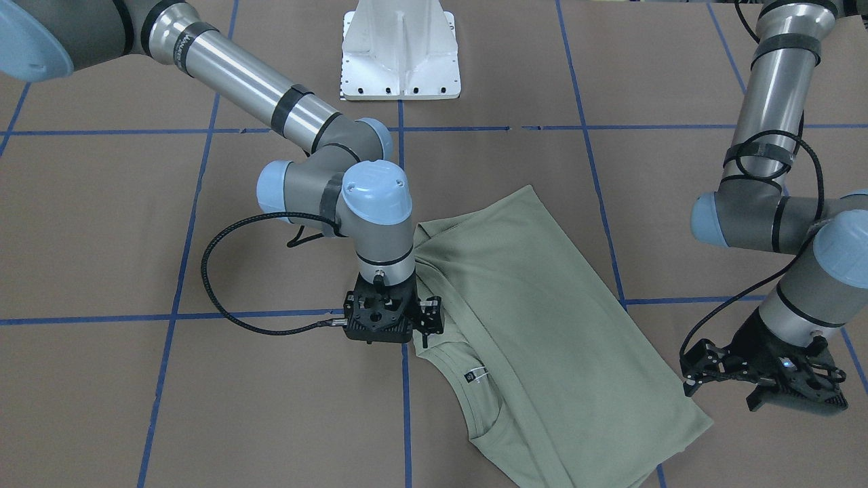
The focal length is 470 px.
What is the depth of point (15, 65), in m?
0.548
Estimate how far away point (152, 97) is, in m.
1.009
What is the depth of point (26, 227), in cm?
86.9
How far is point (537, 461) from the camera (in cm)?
73.1
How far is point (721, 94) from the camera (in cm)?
107.9
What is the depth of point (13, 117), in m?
0.966
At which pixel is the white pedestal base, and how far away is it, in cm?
(392, 49), 98.4 cm
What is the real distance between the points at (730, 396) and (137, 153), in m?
1.198
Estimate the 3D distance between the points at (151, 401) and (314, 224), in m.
0.456
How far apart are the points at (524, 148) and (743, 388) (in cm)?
59.9
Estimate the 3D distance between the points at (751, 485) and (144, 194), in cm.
118.3
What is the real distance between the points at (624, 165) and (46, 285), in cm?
112.2
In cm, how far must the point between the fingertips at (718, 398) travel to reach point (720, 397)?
14.2
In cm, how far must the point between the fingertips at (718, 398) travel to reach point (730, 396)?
15.2
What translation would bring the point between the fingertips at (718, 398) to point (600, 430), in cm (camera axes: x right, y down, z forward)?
-14.4, 7.6, 7.5
